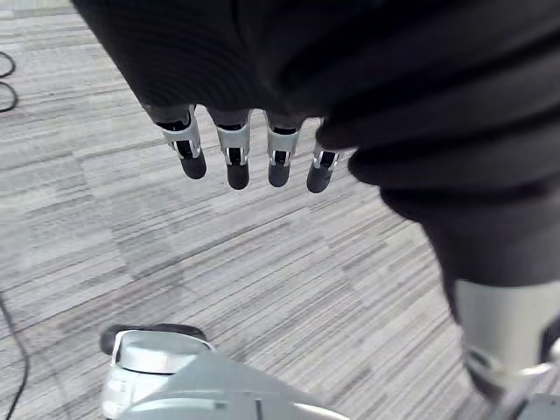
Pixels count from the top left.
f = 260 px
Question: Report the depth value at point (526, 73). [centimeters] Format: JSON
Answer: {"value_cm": 5.4}

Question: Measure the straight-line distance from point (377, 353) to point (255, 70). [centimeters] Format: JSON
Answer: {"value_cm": 71.9}

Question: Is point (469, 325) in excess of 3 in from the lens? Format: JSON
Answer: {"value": true}

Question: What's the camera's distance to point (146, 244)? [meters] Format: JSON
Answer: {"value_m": 0.543}

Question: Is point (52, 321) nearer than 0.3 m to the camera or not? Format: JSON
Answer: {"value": false}

